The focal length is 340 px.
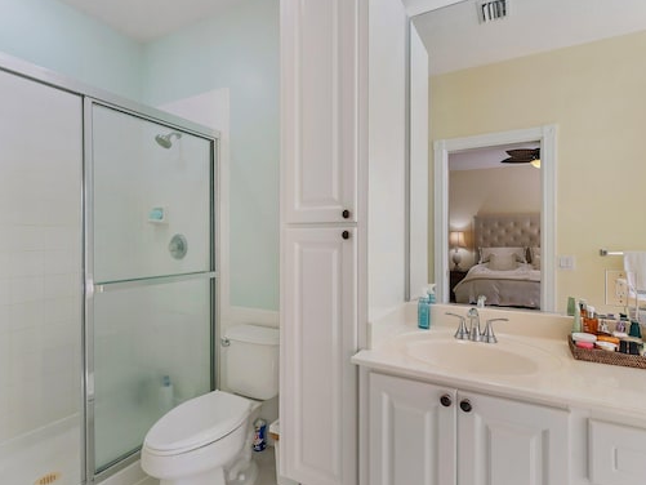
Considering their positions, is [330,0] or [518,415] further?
[330,0]

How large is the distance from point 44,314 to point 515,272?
2.50 metres

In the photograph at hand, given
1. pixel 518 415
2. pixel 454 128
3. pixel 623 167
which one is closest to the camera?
pixel 518 415

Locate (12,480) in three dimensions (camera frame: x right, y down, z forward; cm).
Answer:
(-149, 114, 176)

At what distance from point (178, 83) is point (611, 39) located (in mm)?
2376

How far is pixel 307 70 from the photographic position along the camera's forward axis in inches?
50.4

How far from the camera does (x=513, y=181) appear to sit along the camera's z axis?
4.29ft

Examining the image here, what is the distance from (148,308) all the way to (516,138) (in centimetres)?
206

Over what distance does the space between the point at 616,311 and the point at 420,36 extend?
4.57 ft

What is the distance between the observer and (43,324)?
2.07m

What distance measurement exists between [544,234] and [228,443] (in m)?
1.55

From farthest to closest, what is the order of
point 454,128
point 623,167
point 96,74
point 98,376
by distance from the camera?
point 96,74 → point 98,376 → point 454,128 → point 623,167

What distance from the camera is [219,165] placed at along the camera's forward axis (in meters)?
2.16

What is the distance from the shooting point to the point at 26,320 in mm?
2022

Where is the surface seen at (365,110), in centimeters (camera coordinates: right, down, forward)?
(15, -46, 118)

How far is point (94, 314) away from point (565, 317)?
2.05 metres

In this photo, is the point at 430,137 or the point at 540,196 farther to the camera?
the point at 430,137

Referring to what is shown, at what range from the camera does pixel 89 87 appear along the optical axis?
1.63m

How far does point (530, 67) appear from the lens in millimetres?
1277

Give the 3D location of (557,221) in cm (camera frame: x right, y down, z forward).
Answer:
(89, -8, 124)

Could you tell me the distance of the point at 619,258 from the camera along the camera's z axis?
1142 mm

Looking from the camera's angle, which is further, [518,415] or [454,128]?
[454,128]

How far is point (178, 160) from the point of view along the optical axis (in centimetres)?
213
